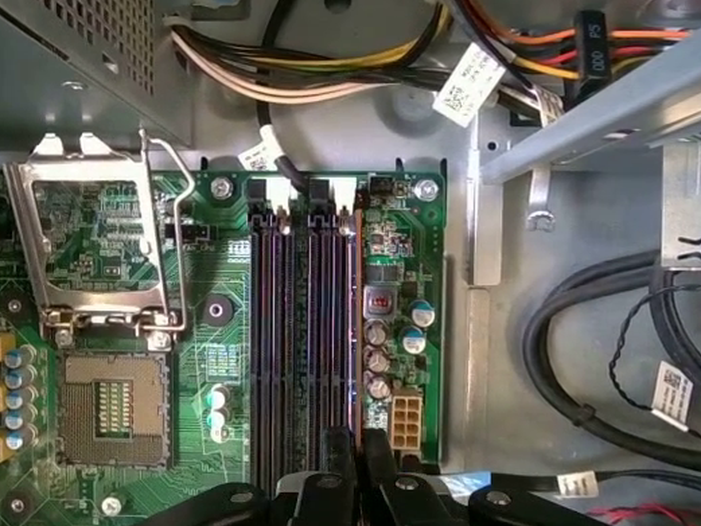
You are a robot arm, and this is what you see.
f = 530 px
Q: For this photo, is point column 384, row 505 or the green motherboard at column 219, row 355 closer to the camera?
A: point column 384, row 505
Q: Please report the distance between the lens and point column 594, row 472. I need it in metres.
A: 0.192
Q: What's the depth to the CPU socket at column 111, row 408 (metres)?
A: 0.187
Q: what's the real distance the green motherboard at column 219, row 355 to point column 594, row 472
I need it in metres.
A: 0.141
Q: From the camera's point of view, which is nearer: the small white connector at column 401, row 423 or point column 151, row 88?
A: point column 151, row 88
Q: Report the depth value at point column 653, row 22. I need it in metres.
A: 0.179
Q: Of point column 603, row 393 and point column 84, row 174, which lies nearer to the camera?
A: point column 84, row 174
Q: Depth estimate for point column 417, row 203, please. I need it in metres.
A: 0.190
